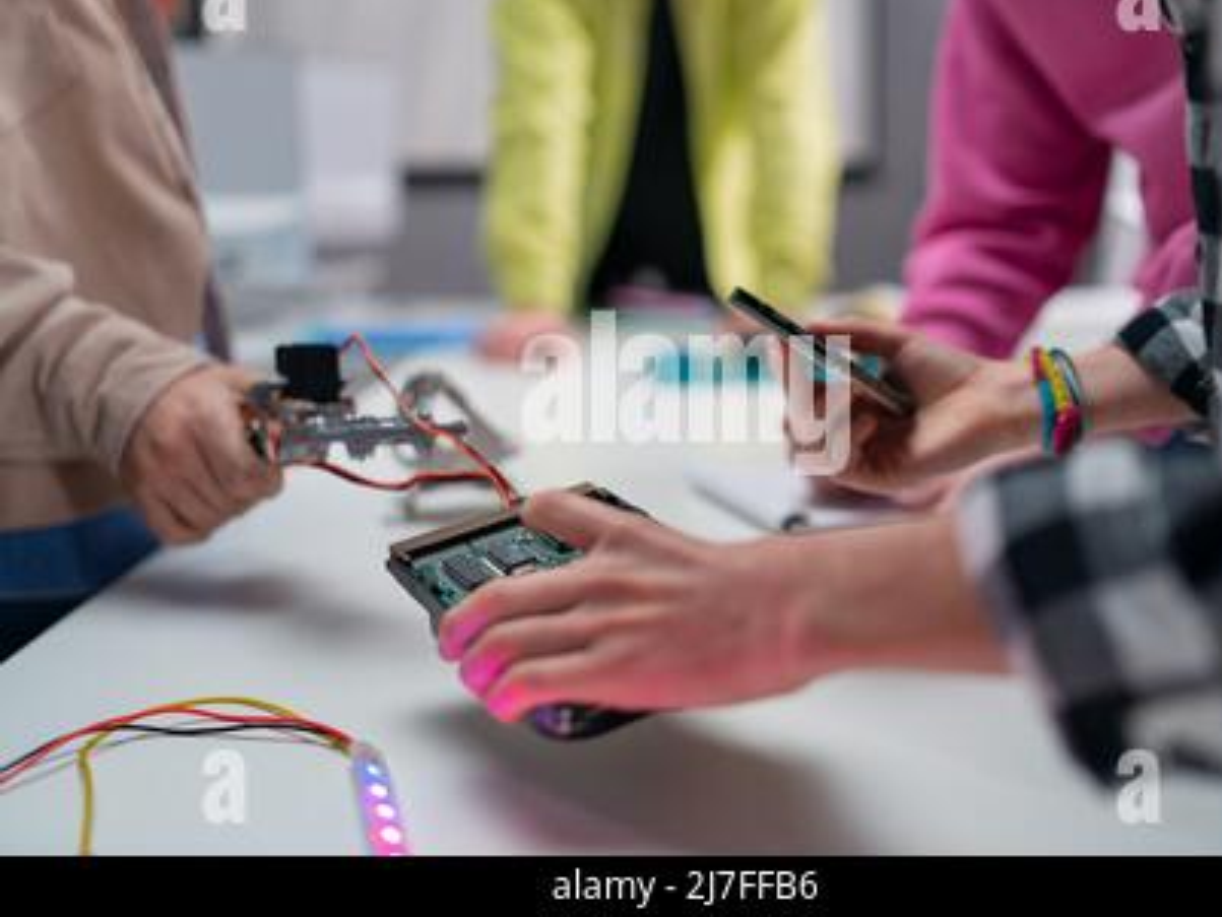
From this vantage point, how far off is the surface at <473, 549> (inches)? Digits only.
29.1
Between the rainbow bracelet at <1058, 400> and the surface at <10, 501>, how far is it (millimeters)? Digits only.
495
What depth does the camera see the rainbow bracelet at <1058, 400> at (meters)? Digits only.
0.882
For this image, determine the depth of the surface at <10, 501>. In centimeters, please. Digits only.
86.7
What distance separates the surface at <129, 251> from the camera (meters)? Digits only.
0.921
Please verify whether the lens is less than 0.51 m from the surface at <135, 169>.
No.
